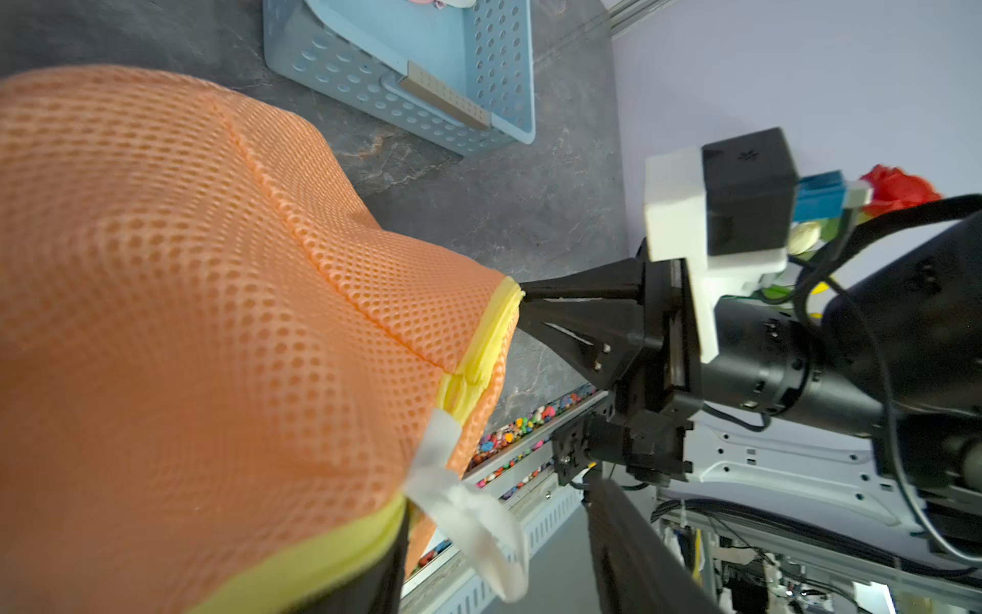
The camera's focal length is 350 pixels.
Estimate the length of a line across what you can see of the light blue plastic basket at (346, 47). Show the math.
Actual size ~ 20.7 cm
Edges: (289, 77), (532, 77)
Apparent size = 532 - 289 = 243 px
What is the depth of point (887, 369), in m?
0.132
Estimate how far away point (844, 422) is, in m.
0.160
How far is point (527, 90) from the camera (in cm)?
32.8
